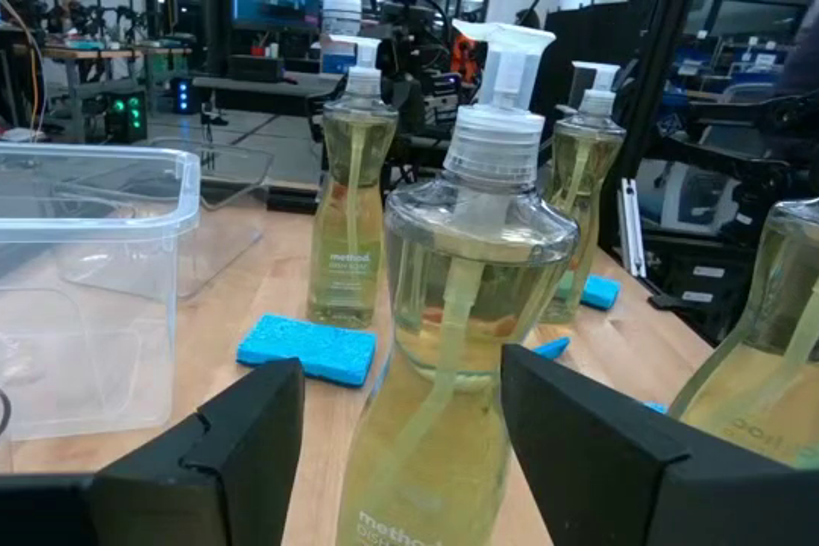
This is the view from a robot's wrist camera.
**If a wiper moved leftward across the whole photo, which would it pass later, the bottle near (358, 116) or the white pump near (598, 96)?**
the bottle

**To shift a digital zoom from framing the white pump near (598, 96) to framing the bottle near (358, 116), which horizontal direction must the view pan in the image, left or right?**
left

